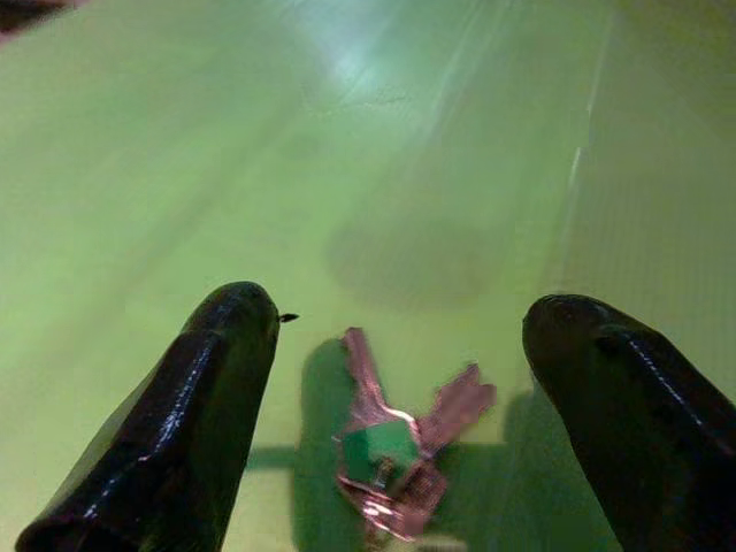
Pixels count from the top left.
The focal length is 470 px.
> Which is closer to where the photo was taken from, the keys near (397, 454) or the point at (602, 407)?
The point at (602, 407).
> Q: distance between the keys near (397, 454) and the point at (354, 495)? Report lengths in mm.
14 mm.
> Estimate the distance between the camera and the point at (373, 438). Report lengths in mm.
122 mm.
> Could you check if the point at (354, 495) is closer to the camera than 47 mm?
No.
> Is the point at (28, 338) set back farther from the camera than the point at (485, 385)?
Yes.
